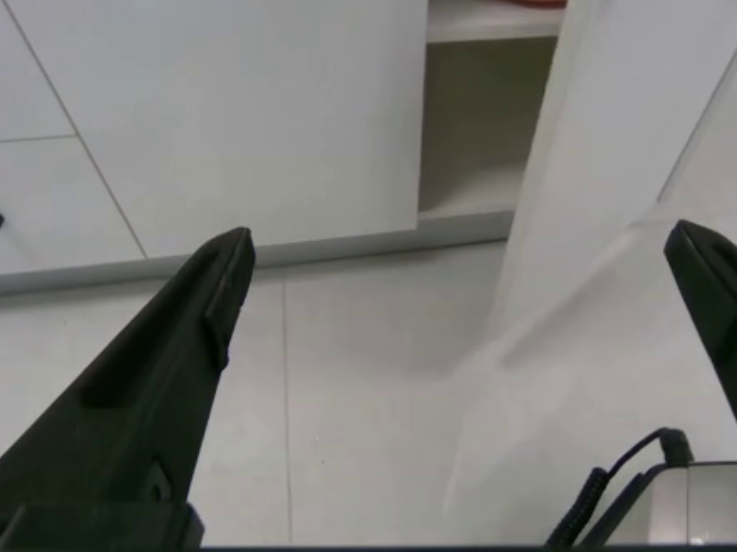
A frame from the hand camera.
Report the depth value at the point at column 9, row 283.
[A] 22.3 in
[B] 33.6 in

[B]

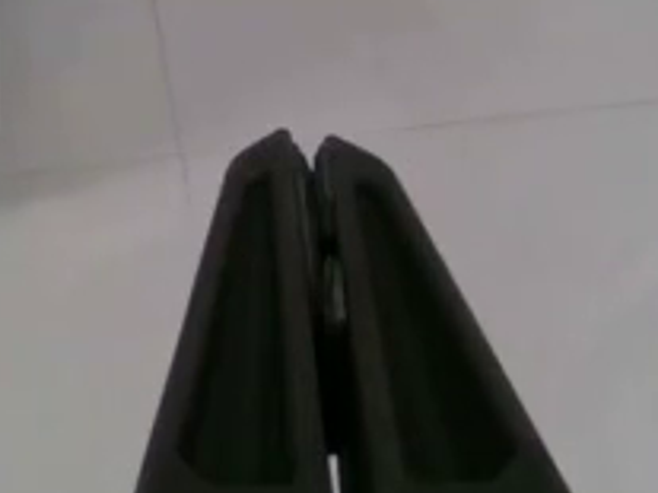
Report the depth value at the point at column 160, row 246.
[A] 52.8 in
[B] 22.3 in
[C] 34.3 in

[C]

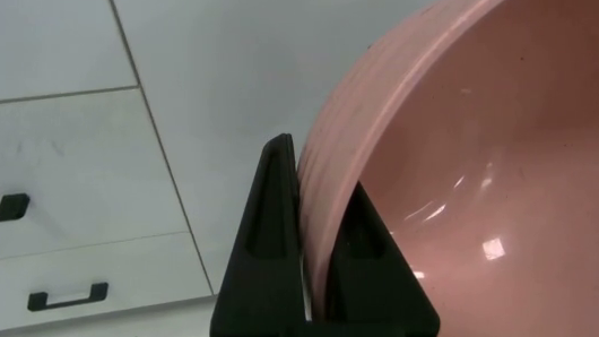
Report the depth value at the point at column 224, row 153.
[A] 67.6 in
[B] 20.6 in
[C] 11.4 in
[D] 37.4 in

[C]

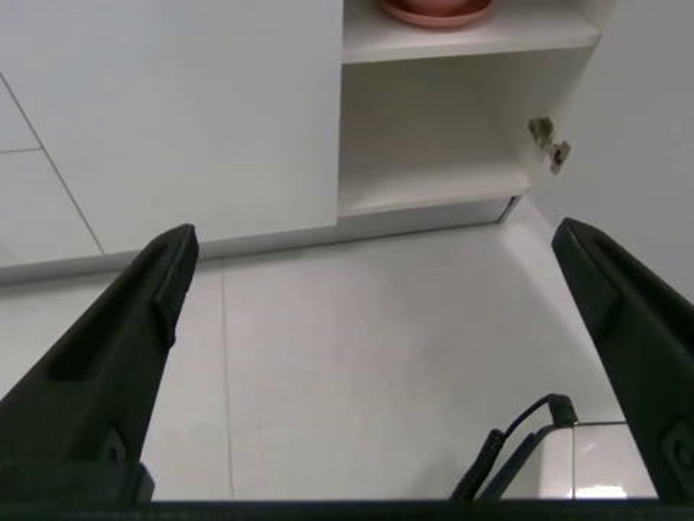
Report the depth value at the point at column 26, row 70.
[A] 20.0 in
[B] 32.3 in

[A]

